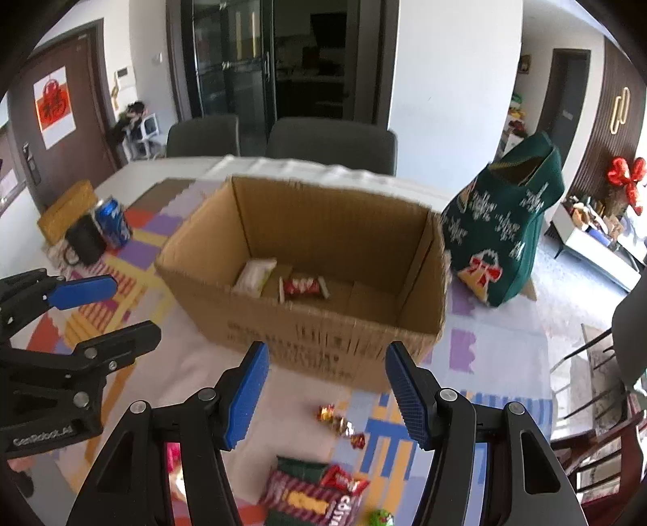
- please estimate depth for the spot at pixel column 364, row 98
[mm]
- 1162 mm
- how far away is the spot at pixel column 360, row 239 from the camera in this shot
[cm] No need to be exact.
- 28 cm
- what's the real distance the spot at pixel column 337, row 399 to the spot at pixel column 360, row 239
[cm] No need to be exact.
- 18 cm
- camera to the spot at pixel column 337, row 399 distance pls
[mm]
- 250 mm
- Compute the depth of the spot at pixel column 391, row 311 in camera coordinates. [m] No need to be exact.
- 0.31 m
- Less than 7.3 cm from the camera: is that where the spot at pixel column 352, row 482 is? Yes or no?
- No
